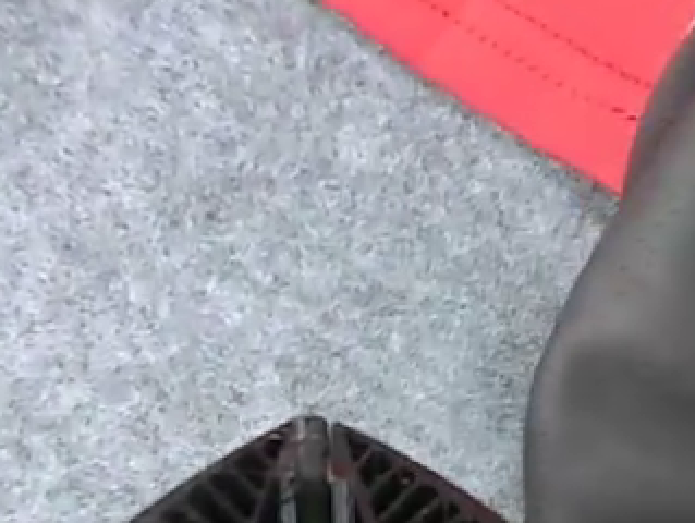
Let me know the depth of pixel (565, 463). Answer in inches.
6.2 in
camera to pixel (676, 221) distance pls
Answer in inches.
5.9 in
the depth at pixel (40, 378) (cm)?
18.1 cm
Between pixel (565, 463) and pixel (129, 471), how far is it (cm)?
7.8 cm
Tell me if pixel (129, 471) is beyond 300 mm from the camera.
No
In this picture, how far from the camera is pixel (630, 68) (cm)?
15.9 cm
